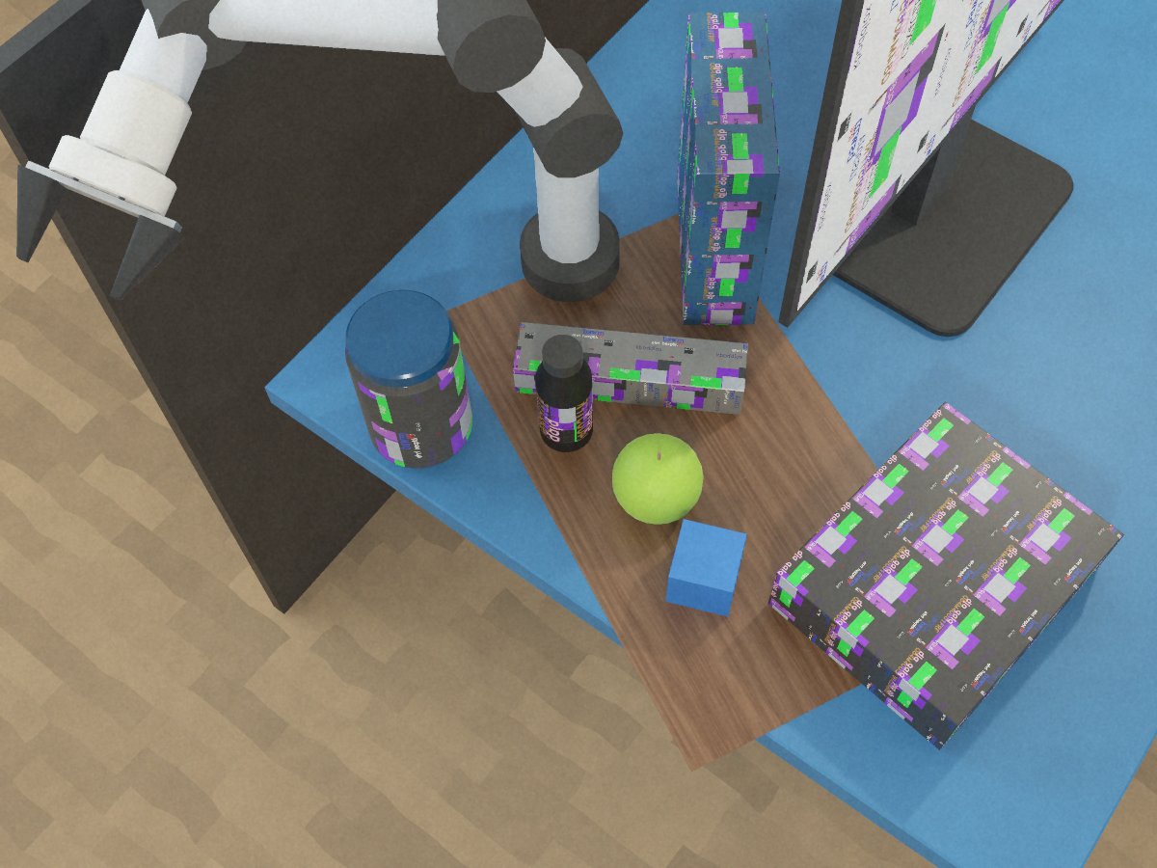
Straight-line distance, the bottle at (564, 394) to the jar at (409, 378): 120 mm.
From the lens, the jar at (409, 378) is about 969 mm away.
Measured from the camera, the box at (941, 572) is 970 mm away.
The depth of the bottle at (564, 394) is 1016 mm.
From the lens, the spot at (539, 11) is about 1556 mm away.
